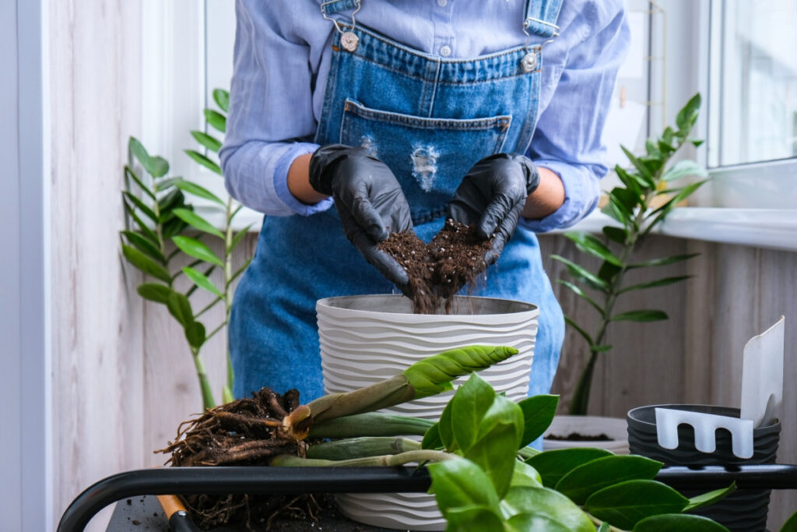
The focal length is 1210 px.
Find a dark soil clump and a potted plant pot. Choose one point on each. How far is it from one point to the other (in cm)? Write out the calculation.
Dark soil clump: pixel (438, 263), depth: about 120.2 cm
Potted plant pot: pixel (588, 433), depth: about 190.4 cm
Difference in the image plane: about 37.2 cm
Depth difference = 190.4 - 120.2 = 70.2 cm
Total distance = sqrt(difference in the image plane^2 + depth difference^2) = sqrt(37.2^2 + 70.2^2) = 79.4 cm
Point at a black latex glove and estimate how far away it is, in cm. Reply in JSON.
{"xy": [364, 202], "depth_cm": 123.2}
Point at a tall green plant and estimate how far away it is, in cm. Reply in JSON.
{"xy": [183, 241], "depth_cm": 198.4}
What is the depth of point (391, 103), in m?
1.410
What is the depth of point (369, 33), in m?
1.380
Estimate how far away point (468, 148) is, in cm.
143.3
